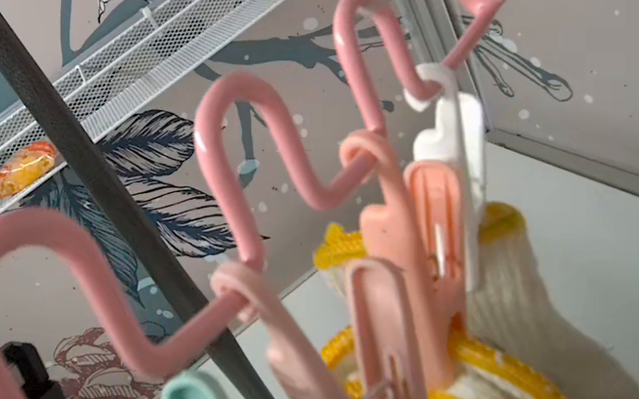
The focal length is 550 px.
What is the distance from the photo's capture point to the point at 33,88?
0.25 metres

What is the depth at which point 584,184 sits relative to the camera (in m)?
0.67

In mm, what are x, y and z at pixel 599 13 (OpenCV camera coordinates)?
(256, -169, 602)

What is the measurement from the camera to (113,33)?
588mm

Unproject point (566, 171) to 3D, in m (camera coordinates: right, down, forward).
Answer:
(0.260, -0.032, 0.693)

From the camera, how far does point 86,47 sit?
1.900ft

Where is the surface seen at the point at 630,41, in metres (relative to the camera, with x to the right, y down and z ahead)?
(0.278, -0.140, 0.594)

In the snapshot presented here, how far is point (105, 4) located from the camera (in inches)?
22.64

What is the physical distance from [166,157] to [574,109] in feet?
1.53

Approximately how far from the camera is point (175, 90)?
64.4 cm

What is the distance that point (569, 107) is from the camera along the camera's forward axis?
703 millimetres

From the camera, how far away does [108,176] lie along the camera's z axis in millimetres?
281

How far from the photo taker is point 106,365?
71.3 cm
